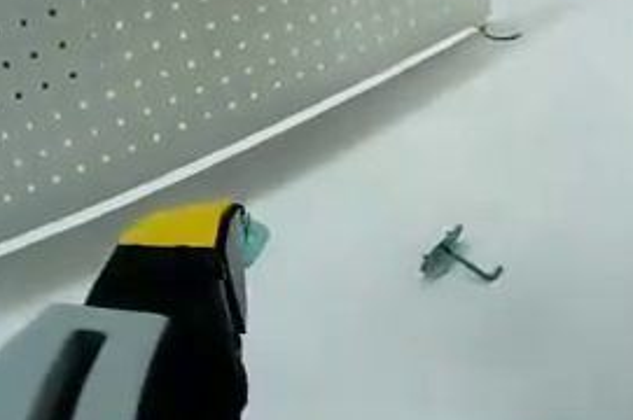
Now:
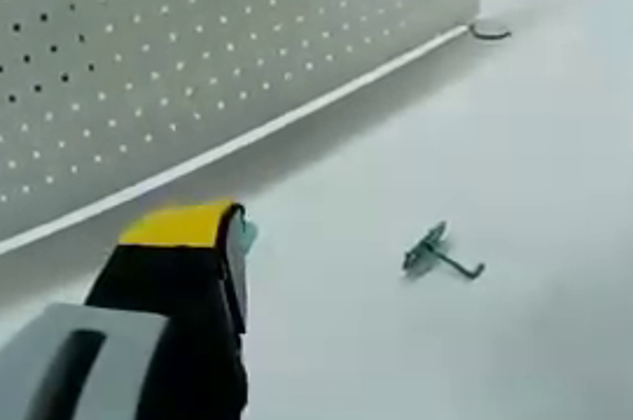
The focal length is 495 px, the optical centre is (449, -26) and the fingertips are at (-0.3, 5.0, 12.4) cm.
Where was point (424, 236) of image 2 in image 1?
[442, 239]
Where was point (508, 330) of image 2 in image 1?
[517, 334]
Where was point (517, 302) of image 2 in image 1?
[527, 305]
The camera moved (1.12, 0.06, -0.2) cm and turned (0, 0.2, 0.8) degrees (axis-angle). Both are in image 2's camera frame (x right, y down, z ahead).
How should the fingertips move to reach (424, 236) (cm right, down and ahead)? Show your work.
In image 1: (442, 239)
Lens distortion: too large to triangulate
Estimated depth ≈ 29.2 cm
Right of the camera ≈ -1.6 cm
Down from the camera ≈ 17.2 cm
Offset = (right, down, depth) - fingertips = (-1.6, 17.2, 29.2) - (-0.3, 5.0, 12.4) = (-1.3, 12.2, 16.8) cm
Would closing now pinch that exact spot? no
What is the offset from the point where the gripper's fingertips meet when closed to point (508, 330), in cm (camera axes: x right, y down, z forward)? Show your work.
In image 1: (517, 334)
Lens distortion: too large to triangulate
Estimated depth ≈ 23.4 cm
Right of the camera ≈ 3.4 cm
Down from the camera ≈ 20.8 cm
Offset = (right, down, depth) - fingertips = (3.4, 20.8, 23.4) - (-0.3, 5.0, 12.4) = (3.7, 15.8, 11.0) cm
Would closing now pinch that exact spot? no
